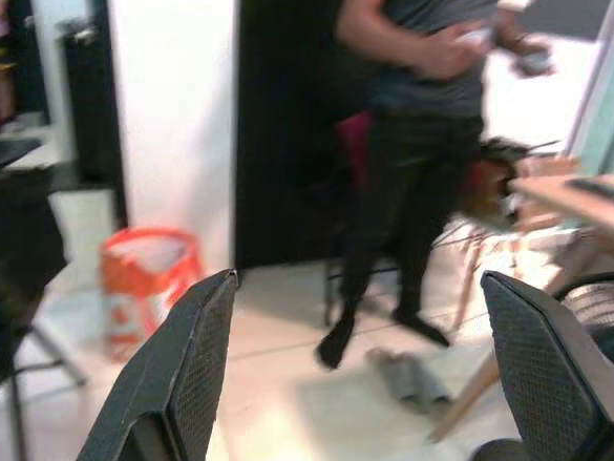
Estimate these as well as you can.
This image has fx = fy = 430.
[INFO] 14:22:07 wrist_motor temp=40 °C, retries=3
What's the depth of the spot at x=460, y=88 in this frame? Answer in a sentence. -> It's 98cm away.
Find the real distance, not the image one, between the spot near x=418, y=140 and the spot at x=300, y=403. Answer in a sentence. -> I get 71cm.
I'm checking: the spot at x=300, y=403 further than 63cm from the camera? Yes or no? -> yes
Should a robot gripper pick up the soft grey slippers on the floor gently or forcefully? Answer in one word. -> Gently
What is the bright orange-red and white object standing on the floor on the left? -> It looks like an open plastic bag.
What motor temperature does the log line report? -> 40 °C
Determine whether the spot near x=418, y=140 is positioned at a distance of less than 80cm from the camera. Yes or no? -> no
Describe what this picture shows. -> A blurry indoor scene shows someone in dark clothes standing on a pale tiled floor near a wooden table, with a bag and slippers on the floor and dark gripper fingers in the foreground.
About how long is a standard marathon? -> About 42.2 kilometres
